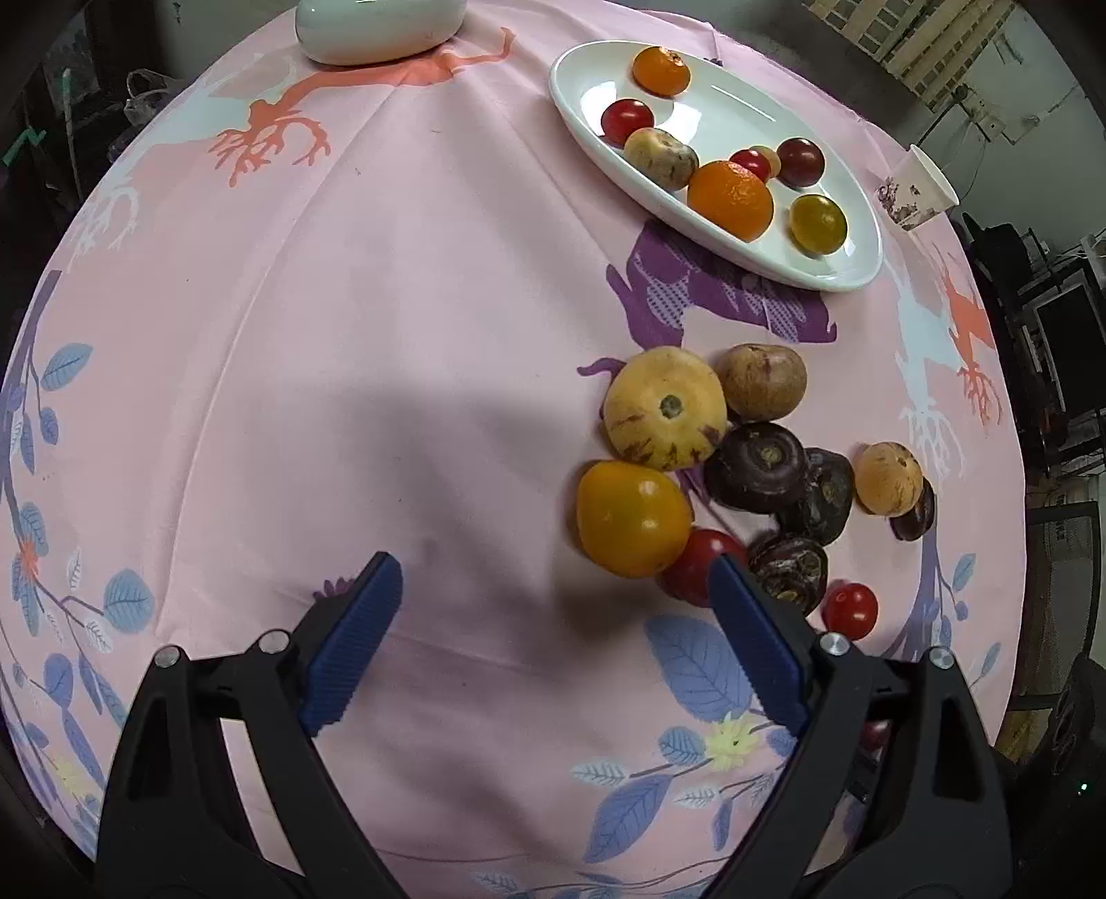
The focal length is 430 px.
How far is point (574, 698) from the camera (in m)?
0.140
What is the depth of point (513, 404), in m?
0.163
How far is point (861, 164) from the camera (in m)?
0.298
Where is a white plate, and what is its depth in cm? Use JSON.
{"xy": [719, 111], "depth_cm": 25.0}
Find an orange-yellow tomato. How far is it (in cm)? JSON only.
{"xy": [633, 519], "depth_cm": 13.3}
